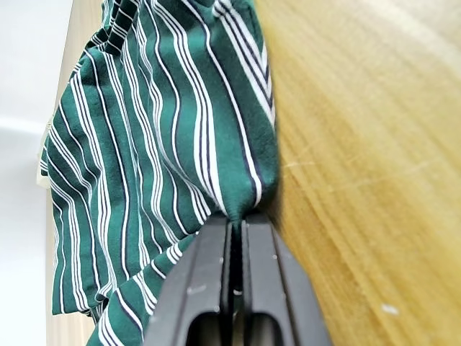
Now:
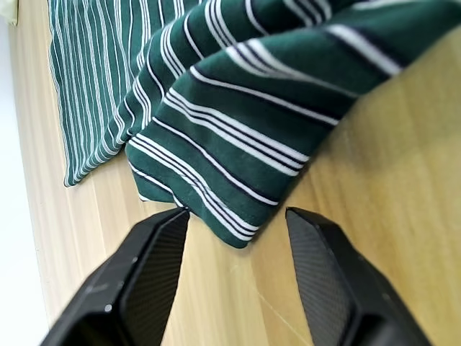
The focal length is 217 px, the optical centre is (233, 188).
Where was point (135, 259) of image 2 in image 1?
on the gripper
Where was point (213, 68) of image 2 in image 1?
moved
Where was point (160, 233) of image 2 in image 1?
on the gripper
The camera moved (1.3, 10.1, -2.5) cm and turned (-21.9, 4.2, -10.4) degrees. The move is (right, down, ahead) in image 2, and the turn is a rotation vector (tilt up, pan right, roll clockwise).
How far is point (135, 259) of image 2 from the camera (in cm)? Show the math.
Same point in image 1: it moves with the camera, so can't triangulate
Depth: about 6.0 cm
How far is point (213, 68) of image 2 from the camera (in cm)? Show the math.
Same point in image 1: it moved, so can't triangulate
Depth: about 8.8 cm
